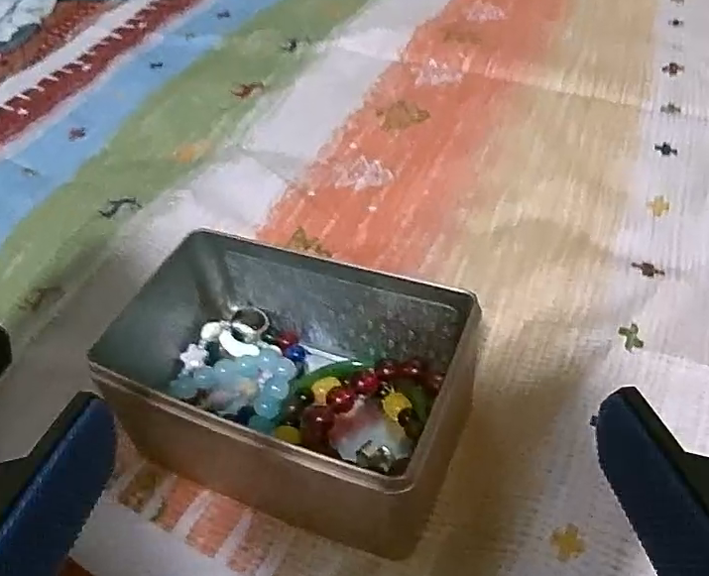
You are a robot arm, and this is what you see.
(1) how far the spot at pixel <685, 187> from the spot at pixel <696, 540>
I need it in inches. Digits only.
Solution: 13.3
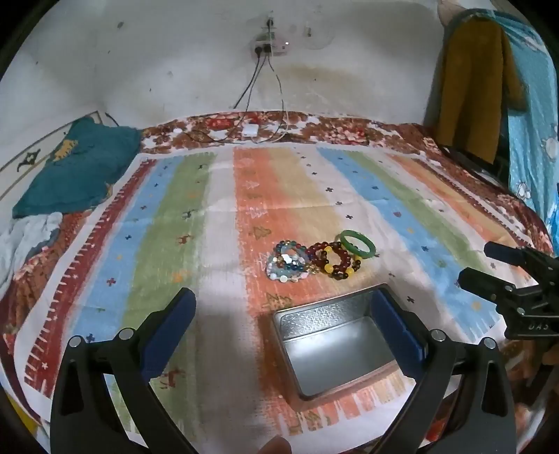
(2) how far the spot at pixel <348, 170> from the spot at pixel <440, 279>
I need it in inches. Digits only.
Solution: 17.6
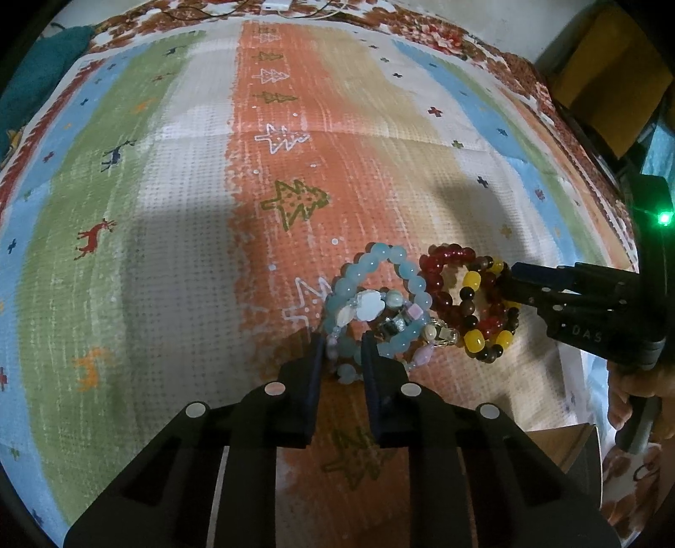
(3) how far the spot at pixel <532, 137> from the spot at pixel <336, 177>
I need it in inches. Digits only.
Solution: 20.5
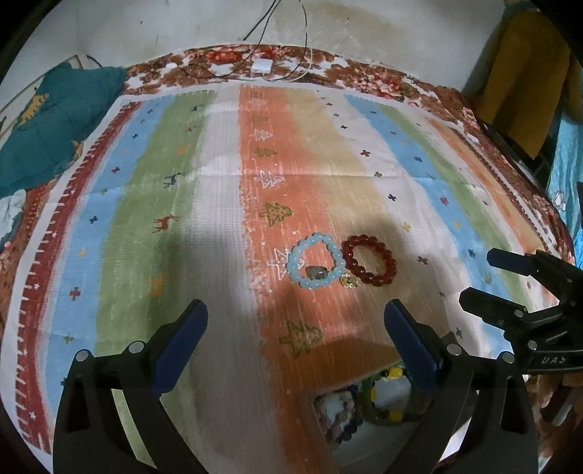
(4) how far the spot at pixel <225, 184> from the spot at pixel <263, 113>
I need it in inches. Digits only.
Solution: 9.5
